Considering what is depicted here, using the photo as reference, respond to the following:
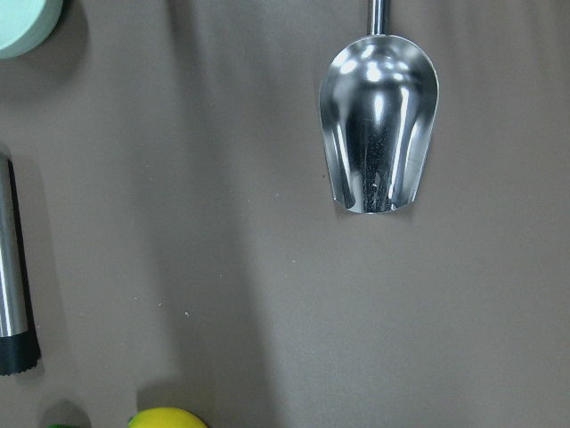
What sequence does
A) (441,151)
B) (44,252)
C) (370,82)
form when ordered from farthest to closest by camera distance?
(44,252) → (441,151) → (370,82)

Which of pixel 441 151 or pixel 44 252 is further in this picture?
pixel 44 252

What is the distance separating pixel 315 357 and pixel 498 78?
30.0 cm

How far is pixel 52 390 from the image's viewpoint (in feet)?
1.306

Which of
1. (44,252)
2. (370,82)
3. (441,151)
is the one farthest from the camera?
(44,252)

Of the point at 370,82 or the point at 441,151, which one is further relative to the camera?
the point at 441,151

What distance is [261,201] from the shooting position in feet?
1.248

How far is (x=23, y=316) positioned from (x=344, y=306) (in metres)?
0.299

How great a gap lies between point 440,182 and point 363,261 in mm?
99

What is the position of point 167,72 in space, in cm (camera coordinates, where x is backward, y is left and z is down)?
(-38.1, 10.9, -12.9)

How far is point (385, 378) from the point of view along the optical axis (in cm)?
38.0

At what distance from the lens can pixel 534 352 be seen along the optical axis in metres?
0.372

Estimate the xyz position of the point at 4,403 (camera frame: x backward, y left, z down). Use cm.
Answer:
(-40.1, 27.6, 18.7)

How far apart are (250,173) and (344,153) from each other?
3.46 inches

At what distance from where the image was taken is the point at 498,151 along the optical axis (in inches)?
14.41

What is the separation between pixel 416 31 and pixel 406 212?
0.161 meters

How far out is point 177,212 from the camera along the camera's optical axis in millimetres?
385

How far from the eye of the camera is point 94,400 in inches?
15.59

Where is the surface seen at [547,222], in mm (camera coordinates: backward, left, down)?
(-366, -233, 9)

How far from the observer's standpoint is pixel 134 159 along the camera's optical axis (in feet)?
1.264

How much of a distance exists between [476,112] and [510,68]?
1.91 inches

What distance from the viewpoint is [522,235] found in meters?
0.368
